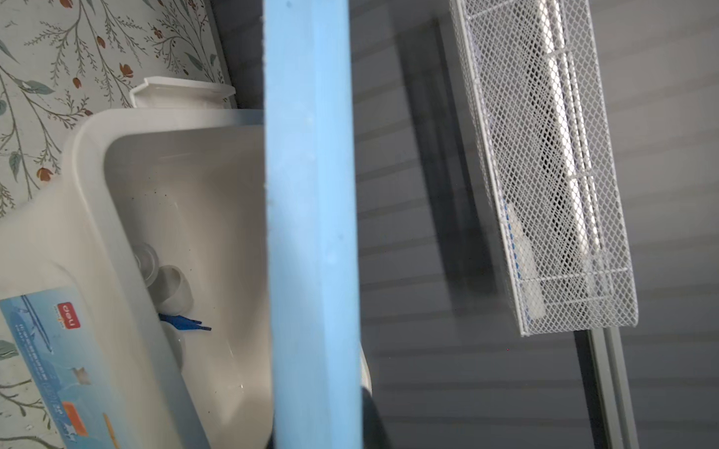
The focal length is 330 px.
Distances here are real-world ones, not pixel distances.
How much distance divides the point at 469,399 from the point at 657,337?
0.845 feet

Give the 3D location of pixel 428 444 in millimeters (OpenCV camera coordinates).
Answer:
(114, 351, 588)

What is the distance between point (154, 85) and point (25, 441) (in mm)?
254

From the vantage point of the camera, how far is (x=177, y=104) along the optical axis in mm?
222

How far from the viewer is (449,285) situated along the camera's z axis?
530 mm

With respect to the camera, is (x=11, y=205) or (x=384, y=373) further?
(x=384, y=373)

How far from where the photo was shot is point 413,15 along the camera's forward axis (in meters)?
0.476

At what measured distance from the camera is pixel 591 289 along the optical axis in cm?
35.8

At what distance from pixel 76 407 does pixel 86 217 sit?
6.28 inches

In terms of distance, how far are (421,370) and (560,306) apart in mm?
269

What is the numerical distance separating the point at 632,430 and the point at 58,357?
2.068ft

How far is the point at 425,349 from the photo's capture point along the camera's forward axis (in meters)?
0.559

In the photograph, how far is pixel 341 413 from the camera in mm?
55

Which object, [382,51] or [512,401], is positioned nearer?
[382,51]

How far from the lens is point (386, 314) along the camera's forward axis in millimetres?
568

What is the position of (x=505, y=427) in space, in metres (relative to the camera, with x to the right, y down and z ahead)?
(0.223, 0.294, 0.546)

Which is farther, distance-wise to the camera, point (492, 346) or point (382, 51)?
point (492, 346)

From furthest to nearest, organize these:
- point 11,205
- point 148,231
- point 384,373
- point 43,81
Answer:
point 384,373 → point 148,231 → point 43,81 → point 11,205

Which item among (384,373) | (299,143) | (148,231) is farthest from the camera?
(384,373)

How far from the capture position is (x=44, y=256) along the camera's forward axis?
170 mm

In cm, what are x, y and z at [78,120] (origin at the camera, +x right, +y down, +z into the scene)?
(-26.7, -9.3, 29.0)

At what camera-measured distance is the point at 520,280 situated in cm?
37.5

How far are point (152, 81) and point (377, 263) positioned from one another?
0.419m
